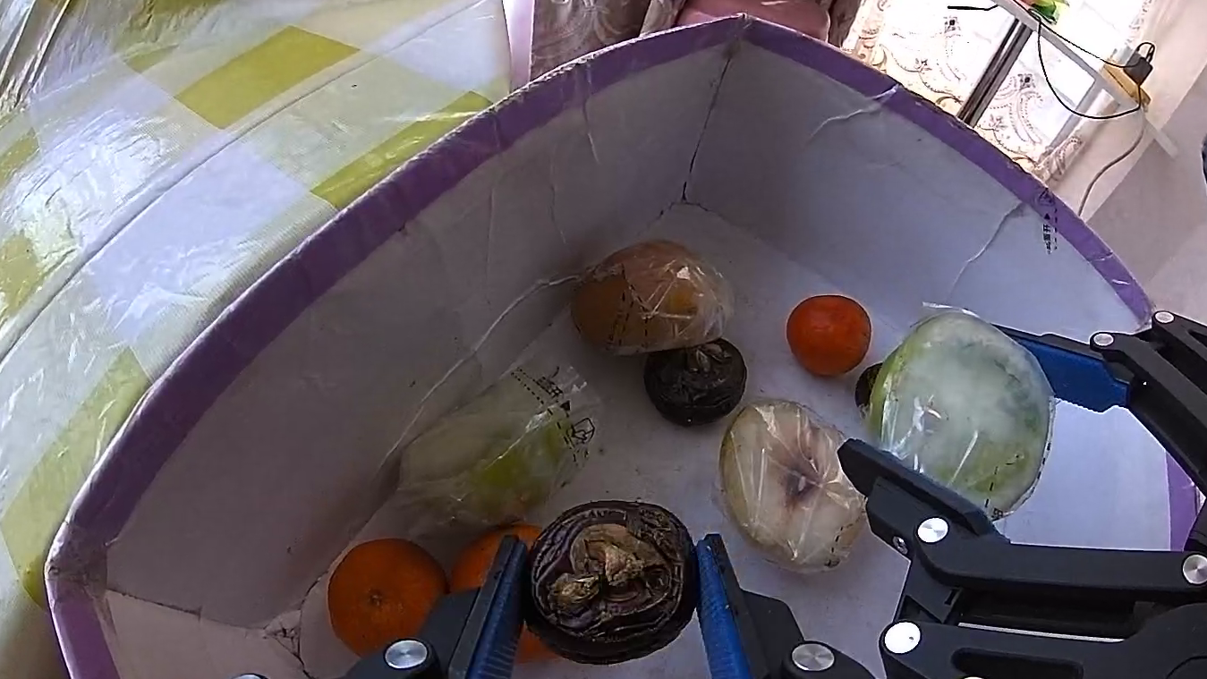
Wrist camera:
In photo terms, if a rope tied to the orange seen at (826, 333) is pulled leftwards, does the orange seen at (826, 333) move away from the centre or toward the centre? toward the centre
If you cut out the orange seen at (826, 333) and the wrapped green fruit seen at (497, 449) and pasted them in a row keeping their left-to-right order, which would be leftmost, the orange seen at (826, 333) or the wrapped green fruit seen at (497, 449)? the wrapped green fruit
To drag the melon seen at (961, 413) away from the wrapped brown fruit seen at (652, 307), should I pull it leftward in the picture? no
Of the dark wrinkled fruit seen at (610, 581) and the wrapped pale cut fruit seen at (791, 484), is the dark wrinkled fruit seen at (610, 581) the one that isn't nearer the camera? no
